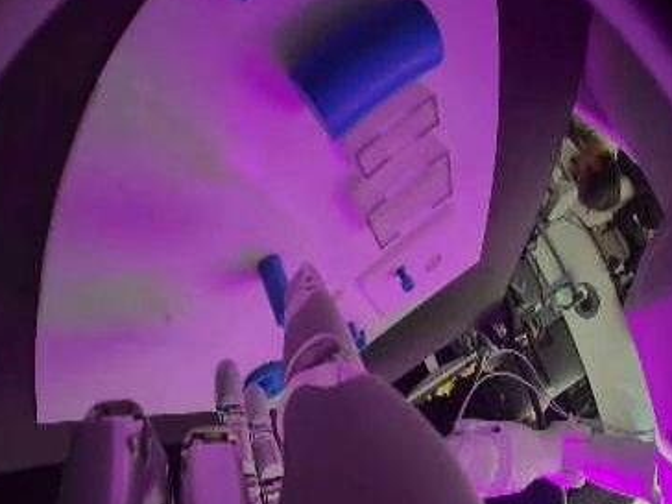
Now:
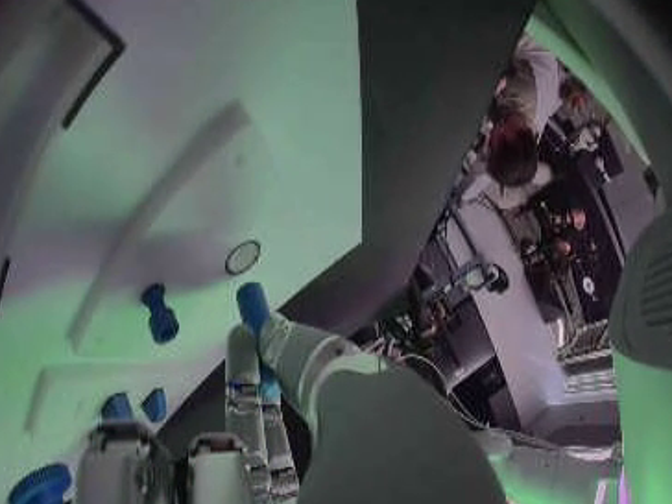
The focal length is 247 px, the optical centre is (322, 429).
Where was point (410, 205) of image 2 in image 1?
[506, 238]
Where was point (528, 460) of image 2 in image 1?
[603, 443]
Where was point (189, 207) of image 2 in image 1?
[423, 237]
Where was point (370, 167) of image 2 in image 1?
[486, 221]
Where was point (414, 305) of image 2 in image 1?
[508, 315]
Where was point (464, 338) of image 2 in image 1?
[555, 356]
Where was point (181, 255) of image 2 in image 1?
[412, 256]
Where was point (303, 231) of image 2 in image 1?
[452, 253]
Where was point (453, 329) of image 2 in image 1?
[544, 346]
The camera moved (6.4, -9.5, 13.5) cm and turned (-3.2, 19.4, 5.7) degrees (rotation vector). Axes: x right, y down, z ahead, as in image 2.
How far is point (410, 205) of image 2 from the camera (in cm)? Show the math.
Same point in image 1: (506, 238)
Lens distortion: too large to triangulate
Estimated depth ≈ 19.4 cm
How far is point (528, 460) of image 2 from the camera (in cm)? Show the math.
Same point in image 1: (603, 443)
Lens distortion: too large to triangulate
Estimated depth ≈ 34.8 cm
